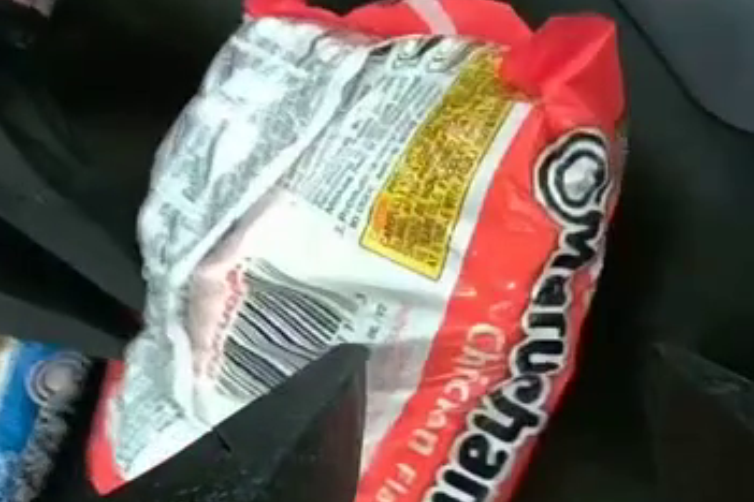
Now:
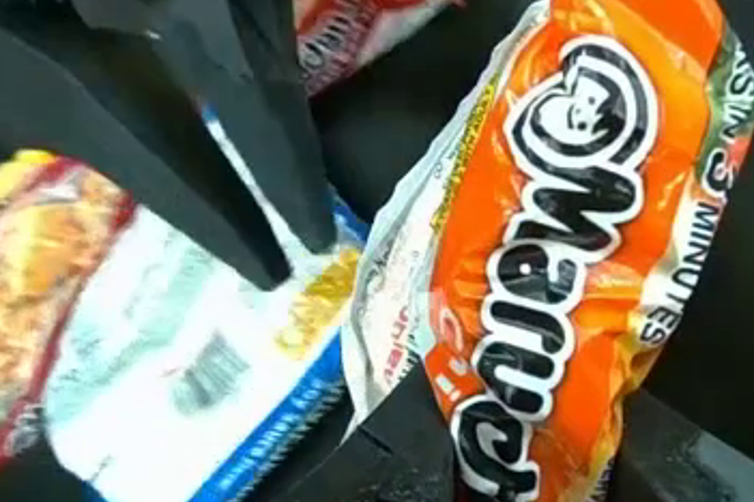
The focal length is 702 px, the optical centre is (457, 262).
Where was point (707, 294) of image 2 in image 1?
hidden
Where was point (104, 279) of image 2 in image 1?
out of view
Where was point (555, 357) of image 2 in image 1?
moved
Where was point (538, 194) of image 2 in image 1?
moved
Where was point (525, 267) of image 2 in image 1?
moved
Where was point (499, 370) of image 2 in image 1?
moved
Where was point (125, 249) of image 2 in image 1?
out of view
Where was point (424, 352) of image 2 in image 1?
moved
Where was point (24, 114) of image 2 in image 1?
moved
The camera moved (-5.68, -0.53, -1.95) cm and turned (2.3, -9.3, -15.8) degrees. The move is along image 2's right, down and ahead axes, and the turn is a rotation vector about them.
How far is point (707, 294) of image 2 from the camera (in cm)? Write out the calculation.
Match in image 1: hidden, so can't triangulate
Depth ≈ 18.2 cm
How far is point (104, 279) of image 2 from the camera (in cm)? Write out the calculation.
Match in image 1: out of view, so can't triangulate
Depth ≈ 24.2 cm
